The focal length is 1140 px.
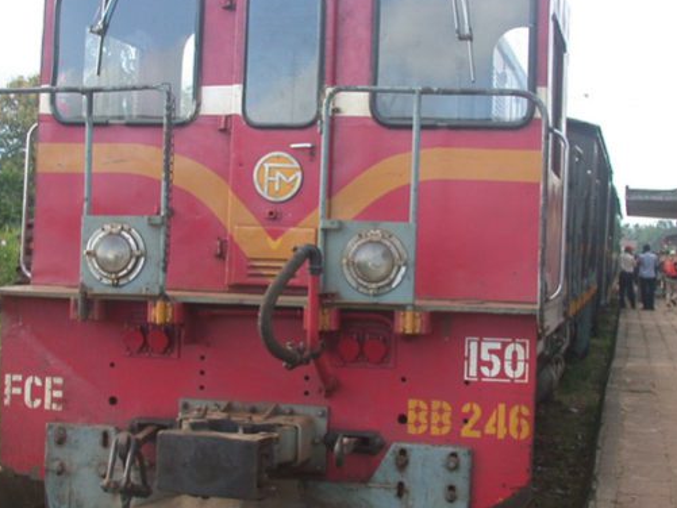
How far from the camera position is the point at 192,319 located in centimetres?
560

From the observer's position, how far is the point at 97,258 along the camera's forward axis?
5372mm

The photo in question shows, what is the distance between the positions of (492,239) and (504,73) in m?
0.84

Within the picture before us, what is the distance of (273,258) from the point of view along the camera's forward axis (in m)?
5.66

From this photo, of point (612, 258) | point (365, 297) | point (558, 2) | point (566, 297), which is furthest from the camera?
point (612, 258)

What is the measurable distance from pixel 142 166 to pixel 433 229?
1.54 m

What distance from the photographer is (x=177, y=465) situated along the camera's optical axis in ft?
16.2

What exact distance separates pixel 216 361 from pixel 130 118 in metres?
1.34

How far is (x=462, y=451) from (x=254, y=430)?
98 cm

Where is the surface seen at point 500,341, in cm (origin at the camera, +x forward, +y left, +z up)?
(531, -76, -41)

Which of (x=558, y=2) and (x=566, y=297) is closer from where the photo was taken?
(x=558, y=2)

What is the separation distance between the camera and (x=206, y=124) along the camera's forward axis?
5.82 meters

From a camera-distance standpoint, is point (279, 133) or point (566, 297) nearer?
point (279, 133)

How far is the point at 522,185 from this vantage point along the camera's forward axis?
5476 mm

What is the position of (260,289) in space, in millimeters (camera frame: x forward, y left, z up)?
(5656, 389, -178)

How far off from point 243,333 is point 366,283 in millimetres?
782

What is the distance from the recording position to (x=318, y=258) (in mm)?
5075

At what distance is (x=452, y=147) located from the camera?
5.54 m

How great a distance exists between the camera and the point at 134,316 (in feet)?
18.6

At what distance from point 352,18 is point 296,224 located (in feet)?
3.52

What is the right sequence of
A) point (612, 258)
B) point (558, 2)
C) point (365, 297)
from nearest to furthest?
point (365, 297) → point (558, 2) → point (612, 258)

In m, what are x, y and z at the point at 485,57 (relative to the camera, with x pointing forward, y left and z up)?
(5.54, -0.72, 0.96)

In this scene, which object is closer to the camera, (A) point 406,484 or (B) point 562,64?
(A) point 406,484
